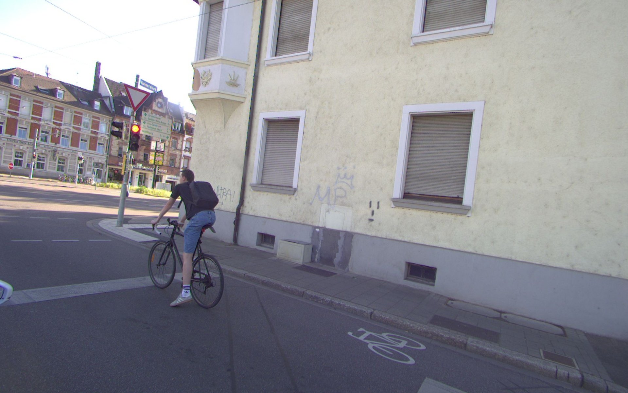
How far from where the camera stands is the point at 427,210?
638cm

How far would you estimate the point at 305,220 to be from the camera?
798 cm

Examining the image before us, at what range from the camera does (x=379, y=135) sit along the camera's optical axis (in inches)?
278

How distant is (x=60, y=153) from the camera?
160 ft

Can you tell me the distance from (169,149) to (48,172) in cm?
2031

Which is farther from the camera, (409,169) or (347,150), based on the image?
(347,150)

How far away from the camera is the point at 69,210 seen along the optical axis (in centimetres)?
1291

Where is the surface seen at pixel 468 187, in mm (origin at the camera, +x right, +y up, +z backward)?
(2891, 321, -6106)

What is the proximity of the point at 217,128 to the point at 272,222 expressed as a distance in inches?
138

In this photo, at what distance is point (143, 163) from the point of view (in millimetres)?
58288

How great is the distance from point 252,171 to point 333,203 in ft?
8.79

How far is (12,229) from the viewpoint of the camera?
7.62 metres

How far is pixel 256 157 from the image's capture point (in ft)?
29.1

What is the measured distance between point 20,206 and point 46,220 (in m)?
3.57

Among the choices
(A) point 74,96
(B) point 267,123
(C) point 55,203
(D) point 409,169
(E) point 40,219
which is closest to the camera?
(D) point 409,169

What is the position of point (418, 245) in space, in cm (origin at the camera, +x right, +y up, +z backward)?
(207, -78, -646)

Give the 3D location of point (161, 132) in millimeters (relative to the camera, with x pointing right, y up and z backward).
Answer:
(-5204, 2343, -10870)

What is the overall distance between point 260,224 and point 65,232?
197 inches

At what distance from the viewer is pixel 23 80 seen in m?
46.3

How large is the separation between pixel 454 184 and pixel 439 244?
118 centimetres

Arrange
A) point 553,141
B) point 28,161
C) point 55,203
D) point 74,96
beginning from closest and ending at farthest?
point 553,141 → point 55,203 → point 28,161 → point 74,96

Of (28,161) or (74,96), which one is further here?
(74,96)
